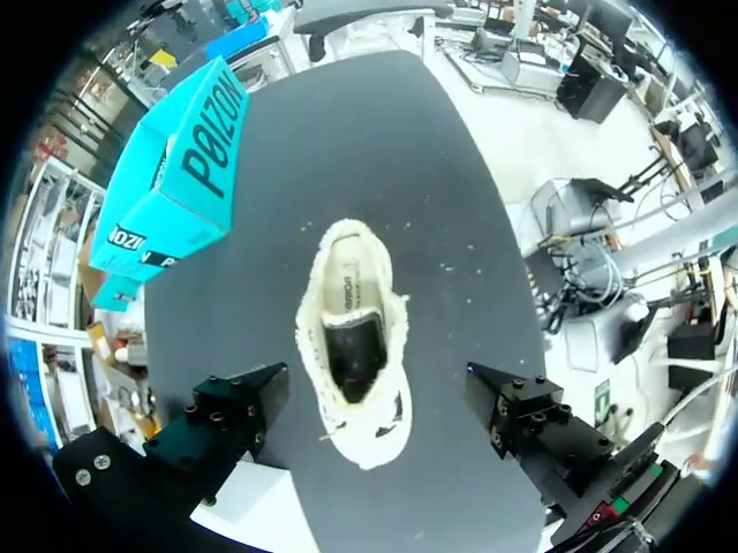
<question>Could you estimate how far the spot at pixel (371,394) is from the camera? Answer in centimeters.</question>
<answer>18.5</answer>
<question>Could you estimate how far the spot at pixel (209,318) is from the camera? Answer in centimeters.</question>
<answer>30.6</answer>
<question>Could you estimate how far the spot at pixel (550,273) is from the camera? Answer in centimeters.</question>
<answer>84.4</answer>
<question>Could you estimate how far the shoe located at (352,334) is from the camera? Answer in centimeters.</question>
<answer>20.4</answer>
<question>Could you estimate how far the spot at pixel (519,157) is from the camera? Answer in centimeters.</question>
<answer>107.1</answer>
